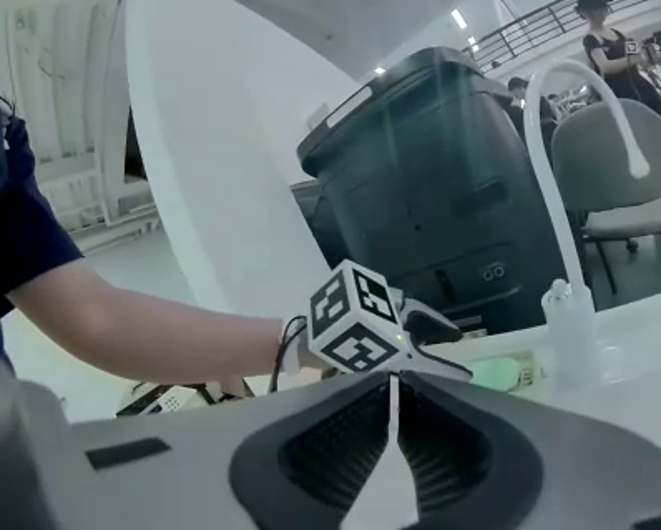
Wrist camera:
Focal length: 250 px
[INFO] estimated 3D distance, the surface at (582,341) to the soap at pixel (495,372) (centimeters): 12.4
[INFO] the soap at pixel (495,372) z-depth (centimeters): 27.2
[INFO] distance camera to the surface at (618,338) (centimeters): 17.2
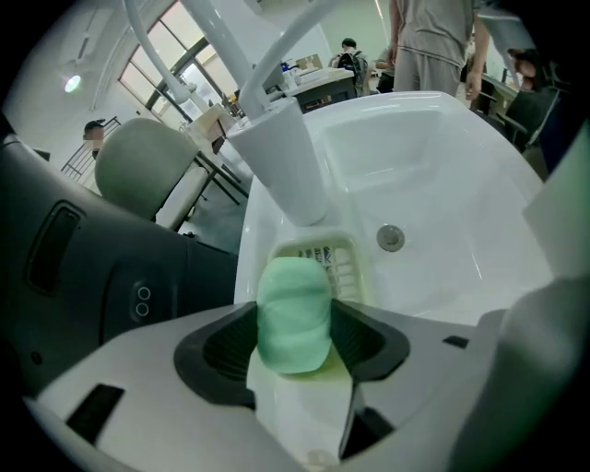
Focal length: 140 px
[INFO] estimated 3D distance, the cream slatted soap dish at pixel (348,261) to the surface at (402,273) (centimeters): 19.9
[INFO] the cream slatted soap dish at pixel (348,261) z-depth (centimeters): 11.5
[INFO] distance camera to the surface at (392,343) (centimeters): 4.7
